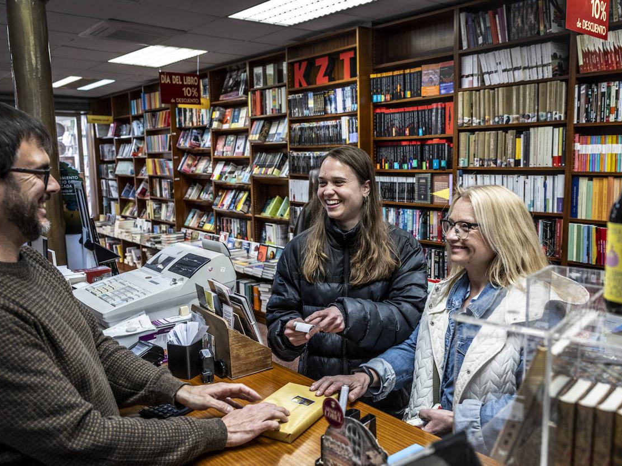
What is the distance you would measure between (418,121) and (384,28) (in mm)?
961

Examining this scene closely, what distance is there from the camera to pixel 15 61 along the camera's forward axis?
293 cm

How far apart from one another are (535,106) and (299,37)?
8.07 feet

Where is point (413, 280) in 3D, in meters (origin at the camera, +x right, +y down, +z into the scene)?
(0.41, 0.19, 2.02)

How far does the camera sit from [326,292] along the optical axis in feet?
6.67

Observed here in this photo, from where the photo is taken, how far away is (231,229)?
6843 mm

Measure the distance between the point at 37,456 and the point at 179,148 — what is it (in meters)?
6.77

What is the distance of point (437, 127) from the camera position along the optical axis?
4267 millimetres

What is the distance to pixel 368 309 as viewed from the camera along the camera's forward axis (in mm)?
1827

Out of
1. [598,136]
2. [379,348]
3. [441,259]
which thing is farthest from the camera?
[441,259]

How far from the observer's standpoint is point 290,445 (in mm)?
1334

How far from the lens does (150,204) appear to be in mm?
8324

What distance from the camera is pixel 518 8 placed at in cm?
363

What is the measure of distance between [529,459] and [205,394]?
0.93 metres

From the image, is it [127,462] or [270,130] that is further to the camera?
[270,130]

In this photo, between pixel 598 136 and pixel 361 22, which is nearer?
pixel 598 136

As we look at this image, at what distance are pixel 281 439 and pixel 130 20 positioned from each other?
4055mm

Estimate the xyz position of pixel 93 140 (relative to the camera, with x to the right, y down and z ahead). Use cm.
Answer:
(-427, -181, 979)

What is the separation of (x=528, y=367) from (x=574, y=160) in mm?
3040

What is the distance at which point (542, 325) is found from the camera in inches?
42.0

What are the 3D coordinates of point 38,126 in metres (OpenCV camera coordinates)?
(-0.71, -0.28, 1.29)

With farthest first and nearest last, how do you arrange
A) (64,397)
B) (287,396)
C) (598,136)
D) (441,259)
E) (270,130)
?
(270,130) → (441,259) → (598,136) → (287,396) → (64,397)

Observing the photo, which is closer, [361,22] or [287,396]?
[287,396]
